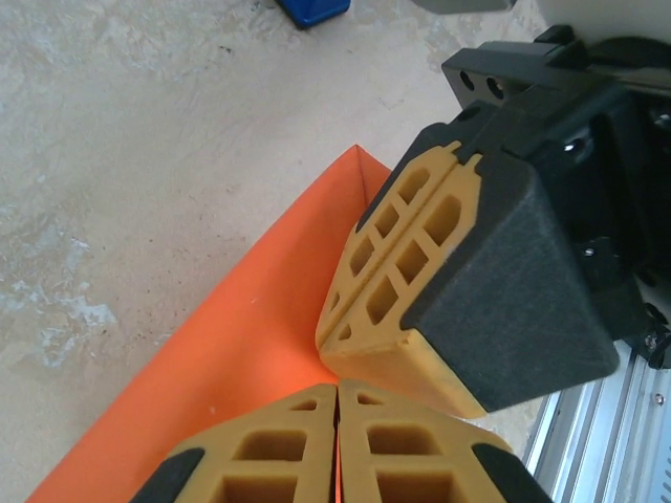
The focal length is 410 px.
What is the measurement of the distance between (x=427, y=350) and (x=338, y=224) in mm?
63

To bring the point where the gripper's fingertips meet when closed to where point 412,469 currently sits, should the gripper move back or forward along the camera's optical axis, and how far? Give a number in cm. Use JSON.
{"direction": "back", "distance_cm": 3.6}

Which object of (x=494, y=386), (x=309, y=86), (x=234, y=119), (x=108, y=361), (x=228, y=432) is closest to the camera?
(x=228, y=432)

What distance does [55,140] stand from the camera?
0.833ft

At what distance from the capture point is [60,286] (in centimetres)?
23.3

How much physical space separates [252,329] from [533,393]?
0.074 meters

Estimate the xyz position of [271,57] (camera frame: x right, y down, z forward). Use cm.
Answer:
(-4.9, -15.5, 33.0)

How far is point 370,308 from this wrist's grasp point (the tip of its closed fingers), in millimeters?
22

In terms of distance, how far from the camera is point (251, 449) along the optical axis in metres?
0.071

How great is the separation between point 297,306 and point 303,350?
0.043 feet

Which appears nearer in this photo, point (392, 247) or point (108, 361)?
point (392, 247)

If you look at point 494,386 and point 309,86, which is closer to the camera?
point 494,386

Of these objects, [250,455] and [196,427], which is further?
[196,427]

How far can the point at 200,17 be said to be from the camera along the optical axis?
31.7cm

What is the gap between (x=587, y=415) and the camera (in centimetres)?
34.2

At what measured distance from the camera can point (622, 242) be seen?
8.8cm

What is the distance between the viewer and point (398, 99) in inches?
14.43

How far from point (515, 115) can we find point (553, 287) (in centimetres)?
3.6

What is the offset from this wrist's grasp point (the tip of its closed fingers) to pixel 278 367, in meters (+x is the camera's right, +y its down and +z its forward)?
(-0.016, -0.001, 0.022)

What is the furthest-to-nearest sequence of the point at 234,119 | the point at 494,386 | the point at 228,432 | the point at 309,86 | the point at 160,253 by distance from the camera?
the point at 309,86 → the point at 234,119 → the point at 160,253 → the point at 494,386 → the point at 228,432

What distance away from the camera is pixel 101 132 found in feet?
0.871

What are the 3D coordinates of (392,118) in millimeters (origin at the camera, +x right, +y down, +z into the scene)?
(54, -114, 358)

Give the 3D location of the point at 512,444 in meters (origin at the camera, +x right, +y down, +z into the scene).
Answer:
(0.138, 0.149, 0.309)

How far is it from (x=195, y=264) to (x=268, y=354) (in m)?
0.165

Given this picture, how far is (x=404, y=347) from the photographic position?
8.3 cm

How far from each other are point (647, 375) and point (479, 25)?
1.278 feet

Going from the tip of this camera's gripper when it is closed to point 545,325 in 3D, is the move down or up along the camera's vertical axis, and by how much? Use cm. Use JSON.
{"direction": "up", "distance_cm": 1.8}
